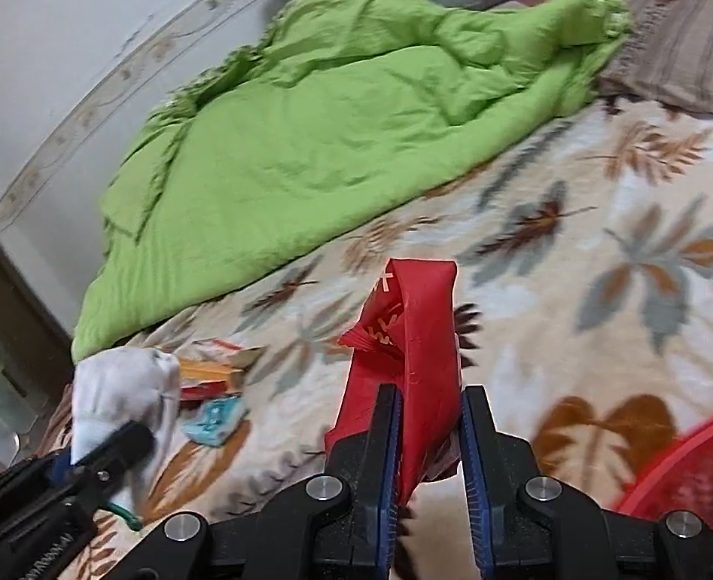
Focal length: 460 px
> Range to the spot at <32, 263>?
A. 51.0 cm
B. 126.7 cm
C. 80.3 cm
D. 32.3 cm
B. 126.7 cm
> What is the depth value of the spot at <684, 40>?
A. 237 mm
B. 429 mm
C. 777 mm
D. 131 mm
B. 429 mm
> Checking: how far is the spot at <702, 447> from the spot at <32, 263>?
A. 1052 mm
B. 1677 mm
B. 1677 mm
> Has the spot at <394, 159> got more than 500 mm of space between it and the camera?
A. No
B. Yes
B. Yes
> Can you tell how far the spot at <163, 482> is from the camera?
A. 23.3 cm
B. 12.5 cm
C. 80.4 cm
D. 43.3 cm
D. 43.3 cm
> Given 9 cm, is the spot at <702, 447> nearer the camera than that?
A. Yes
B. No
B. No
